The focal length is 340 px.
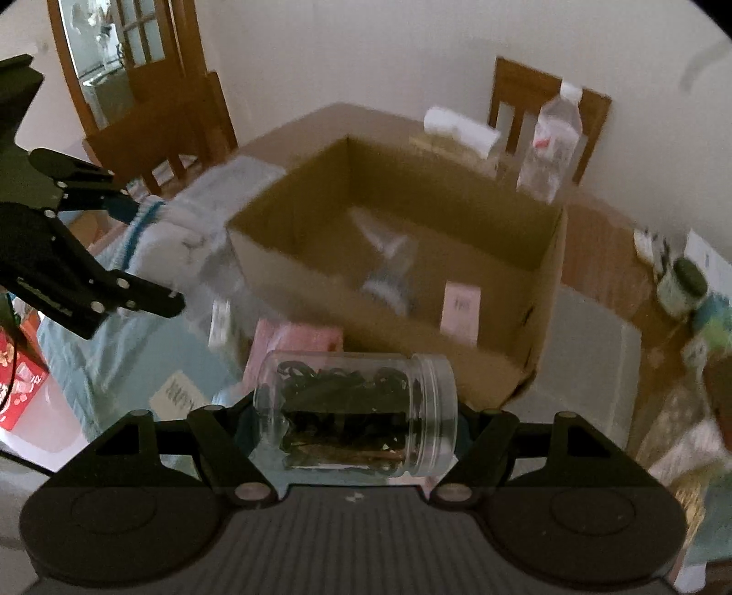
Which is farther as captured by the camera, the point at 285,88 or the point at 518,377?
the point at 285,88

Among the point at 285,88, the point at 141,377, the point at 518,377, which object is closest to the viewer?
the point at 518,377

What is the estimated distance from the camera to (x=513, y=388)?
0.230 metres

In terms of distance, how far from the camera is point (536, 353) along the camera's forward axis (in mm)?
216

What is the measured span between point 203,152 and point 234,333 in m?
0.716

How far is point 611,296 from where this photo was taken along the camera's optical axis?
1.242 ft

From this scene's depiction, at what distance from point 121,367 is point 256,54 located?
1704 mm

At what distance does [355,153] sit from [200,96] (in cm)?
57.9

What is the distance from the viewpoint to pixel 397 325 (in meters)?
0.246

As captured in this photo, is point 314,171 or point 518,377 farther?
point 314,171

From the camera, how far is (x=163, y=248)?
16.3 cm

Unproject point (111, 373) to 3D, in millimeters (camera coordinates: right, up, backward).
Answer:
(-285, -68, -315)

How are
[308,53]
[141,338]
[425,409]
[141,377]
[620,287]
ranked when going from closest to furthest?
[425,409] < [141,377] < [141,338] < [620,287] < [308,53]

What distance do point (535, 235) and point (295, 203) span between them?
0.282 m

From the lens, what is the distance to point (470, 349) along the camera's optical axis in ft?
0.724

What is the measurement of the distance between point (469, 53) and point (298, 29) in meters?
0.777

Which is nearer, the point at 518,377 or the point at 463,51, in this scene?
the point at 518,377

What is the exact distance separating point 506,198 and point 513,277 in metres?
0.100

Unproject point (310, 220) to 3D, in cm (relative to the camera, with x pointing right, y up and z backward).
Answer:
(-5.8, 11.8, -41.4)

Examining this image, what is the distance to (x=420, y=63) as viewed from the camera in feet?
3.189

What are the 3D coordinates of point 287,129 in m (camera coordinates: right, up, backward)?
(-0.152, 0.402, -0.654)

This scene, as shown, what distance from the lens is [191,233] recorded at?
17.6 cm

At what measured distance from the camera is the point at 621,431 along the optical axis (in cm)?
26.8
